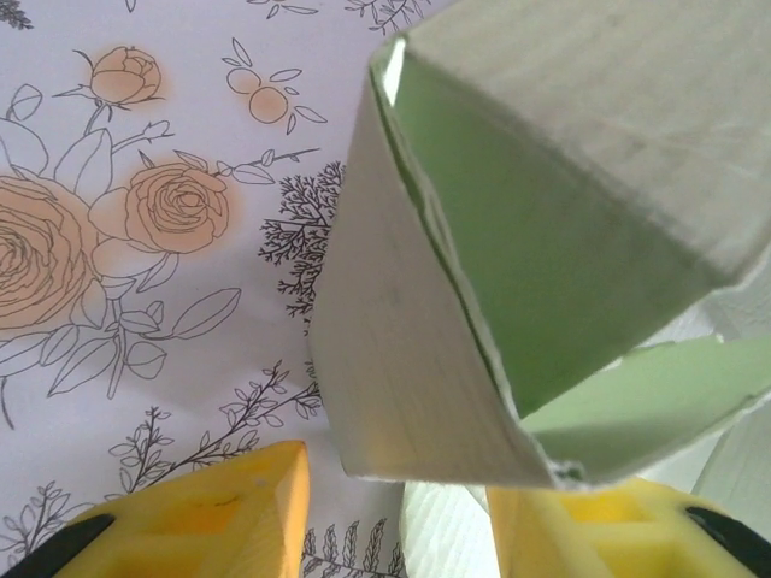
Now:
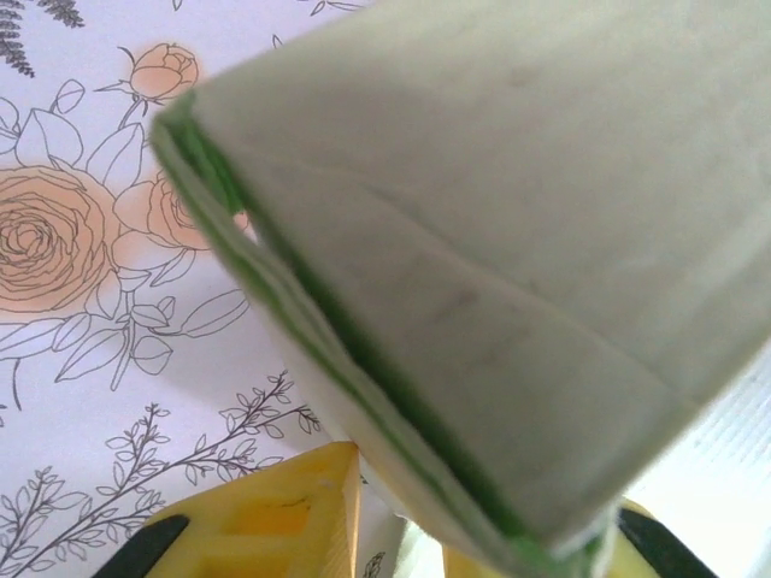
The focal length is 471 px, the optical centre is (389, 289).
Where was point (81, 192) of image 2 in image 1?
[51, 201]
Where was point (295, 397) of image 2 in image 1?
[291, 387]
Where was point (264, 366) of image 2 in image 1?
[258, 360]
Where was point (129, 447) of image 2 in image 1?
[133, 452]
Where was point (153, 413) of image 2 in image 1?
[154, 417]
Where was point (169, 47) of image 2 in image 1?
[127, 50]
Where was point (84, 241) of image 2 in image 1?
[62, 252]
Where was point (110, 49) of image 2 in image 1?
[65, 53]
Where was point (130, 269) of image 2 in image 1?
[114, 276]
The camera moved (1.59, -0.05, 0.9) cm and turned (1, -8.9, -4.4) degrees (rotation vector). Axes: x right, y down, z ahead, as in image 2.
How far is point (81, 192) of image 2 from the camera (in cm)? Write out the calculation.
Match in image 1: (51, 201)
Lens distortion: small
Corrected for the turn = (51, 201) rotated by (-1, 8.9, 4.4) degrees = (159, 196)
Shift in x = 159 − 81 = 78 px
Pixels from centre = 159 − 389 = -230 px
Depth = (focal length × move right − pixels from centre × move ahead) ÷ shift = (471 × 1.59 − (-230) × 0.9) ÷ 78 = (748.89 − (-207)) ÷ 78 = 955.89 ÷ 78 = 12.3 cm
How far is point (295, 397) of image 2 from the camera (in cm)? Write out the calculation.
Match in image 1: (291, 387)
Lens distortion: small
Corrected for the turn = (291, 387) rotated by (-1, 8.9, 4.4) degrees = (358, 389)
Shift in x = 358 − 295 = 63 px
Pixels from centre = 358 − 389 = -31 px
Depth = (focal length × move right − pixels from centre × move ahead) ÷ shift = (471 × 1.59 − (-31) × 0.9) ÷ 63 = (748.89 − (-27.9)) ÷ 63 = 776.79 ÷ 63 = 12.3 cm
